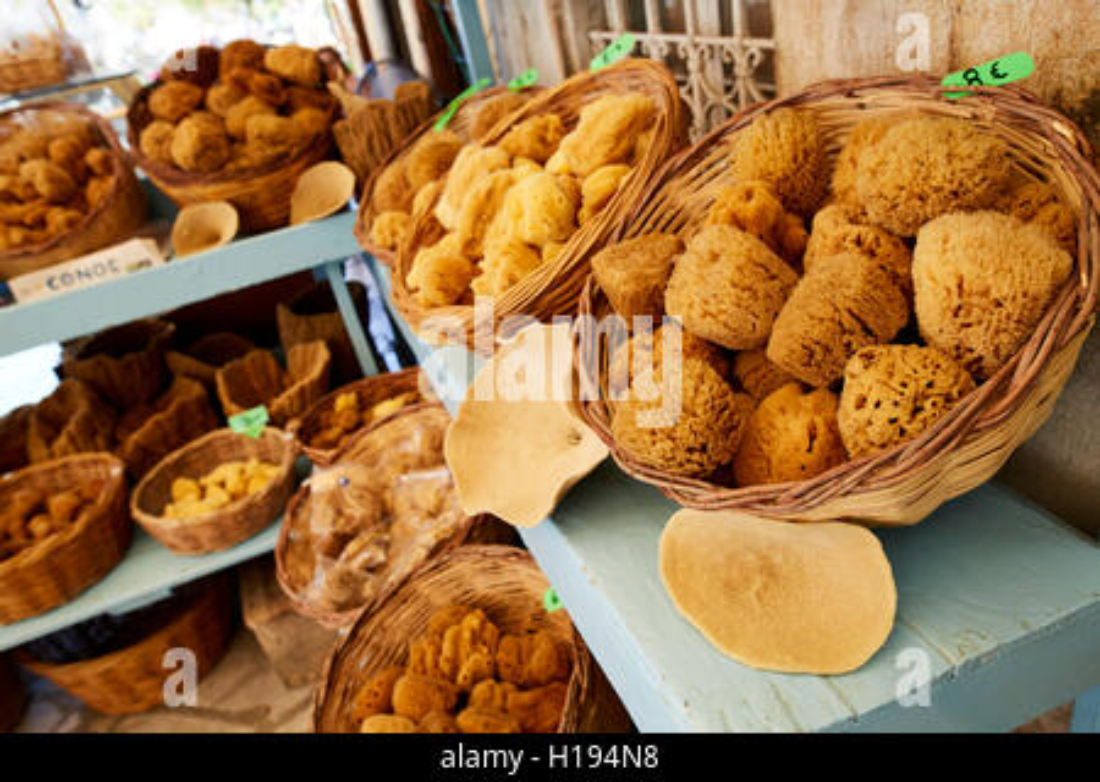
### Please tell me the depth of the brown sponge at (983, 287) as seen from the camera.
about 0.538 meters

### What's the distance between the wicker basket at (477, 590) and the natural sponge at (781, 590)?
about 0.664 meters

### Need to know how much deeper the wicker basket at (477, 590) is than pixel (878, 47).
about 0.409 meters

